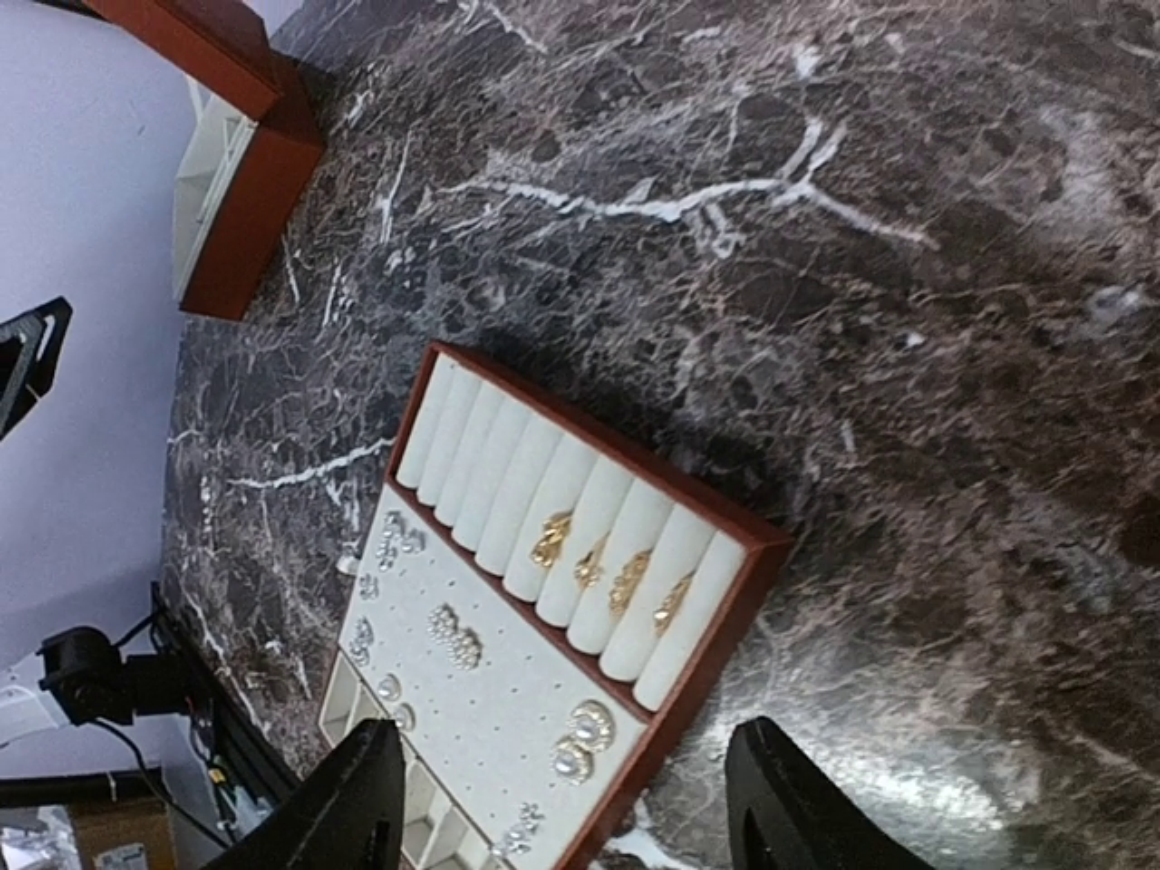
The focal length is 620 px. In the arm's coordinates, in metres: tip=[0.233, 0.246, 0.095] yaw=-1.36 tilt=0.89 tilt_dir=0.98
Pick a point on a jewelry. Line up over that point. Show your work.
Jewelry: at (629, 579)
Going straight down, the gripper lands at: (773, 655)
Gap right in the image: about -0.033 m
Gap up in the image: about 0.022 m
Image right, in the arm's axes = (cos(yaw), sin(yaw)) = (cos(-1.36), sin(-1.36)) = (0.209, -0.978)
Image up, in the arm's axes = (-sin(yaw), cos(yaw)) = (0.978, 0.209)
Move = gap right * image right + gap up * image up = -0.033 * (0.209, -0.978) + 0.022 * (0.978, 0.209) = (0.015, 0.037) m
New position = tip + move = (0.233, 0.246) + (0.015, 0.037) = (0.248, 0.283) m
Distance to move = sqrt(0.015^2 + 0.037^2) = 0.040 m
Lined up before the move (within 0.02 m)? 0.040 >= 0.02, so no
